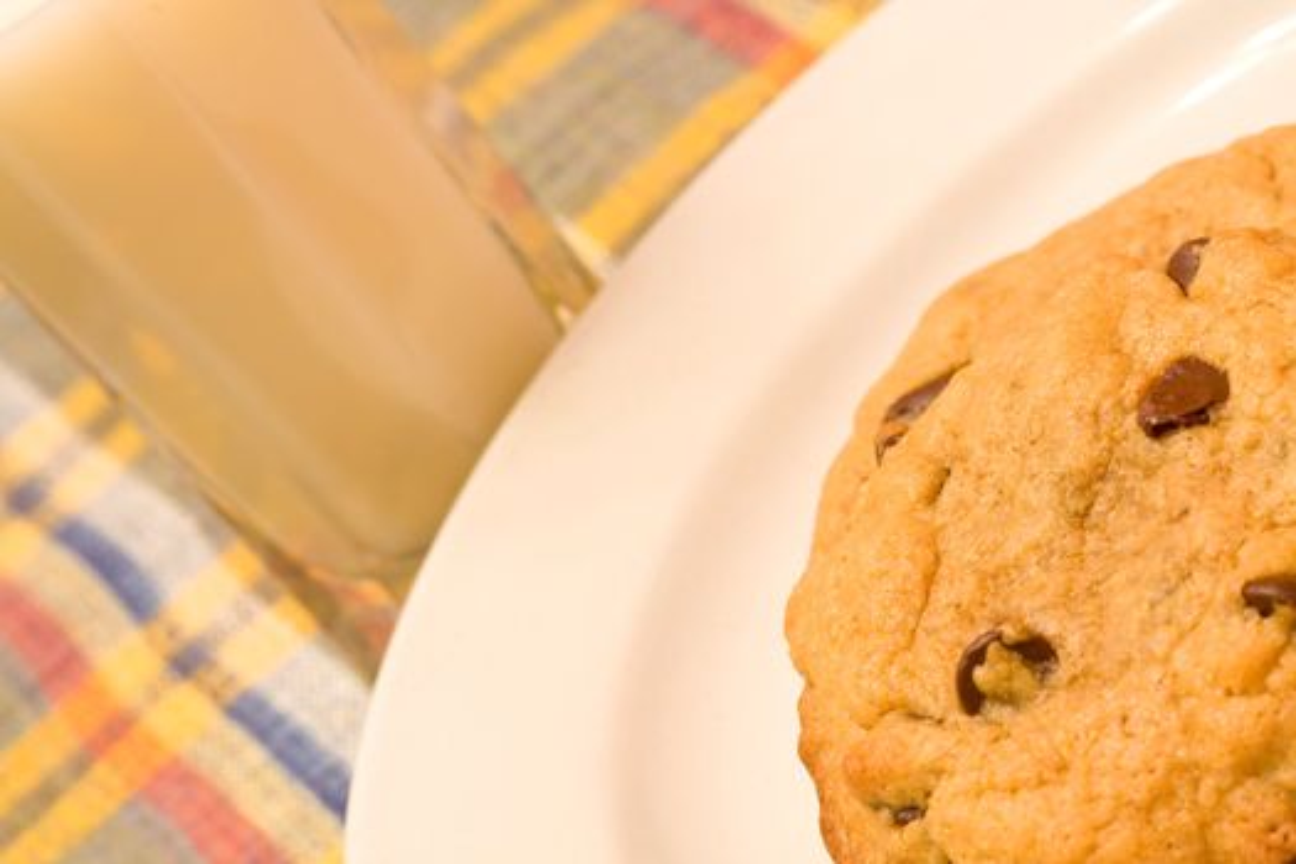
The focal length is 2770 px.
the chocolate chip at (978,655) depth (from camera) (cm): 26.5
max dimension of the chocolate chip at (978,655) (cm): 1.0
